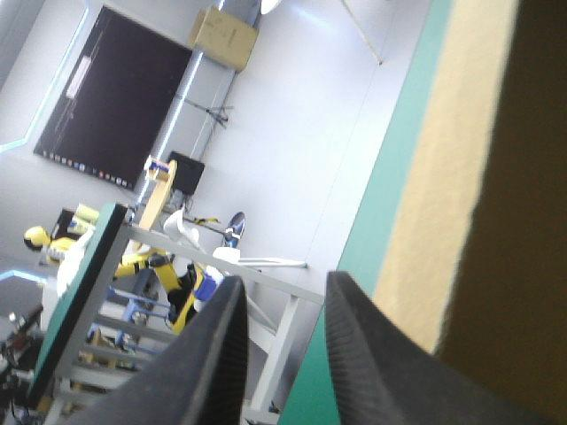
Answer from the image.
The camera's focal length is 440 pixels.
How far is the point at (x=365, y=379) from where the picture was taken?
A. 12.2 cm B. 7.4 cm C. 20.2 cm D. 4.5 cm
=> B
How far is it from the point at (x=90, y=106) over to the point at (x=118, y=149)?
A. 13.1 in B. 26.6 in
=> B
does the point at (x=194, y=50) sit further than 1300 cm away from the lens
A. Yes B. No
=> B
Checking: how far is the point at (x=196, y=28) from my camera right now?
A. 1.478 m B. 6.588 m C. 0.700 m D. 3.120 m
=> B
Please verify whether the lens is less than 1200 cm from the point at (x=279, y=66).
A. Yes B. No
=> A
